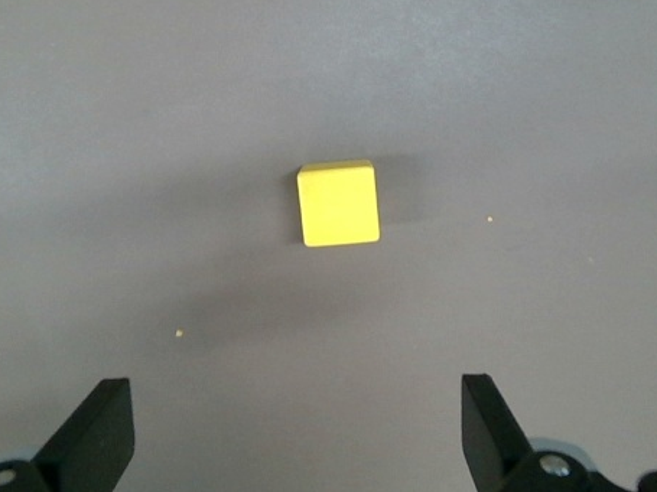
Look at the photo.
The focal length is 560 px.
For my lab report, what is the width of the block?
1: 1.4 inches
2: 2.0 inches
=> 2
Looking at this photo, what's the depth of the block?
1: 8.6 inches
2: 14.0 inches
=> 2
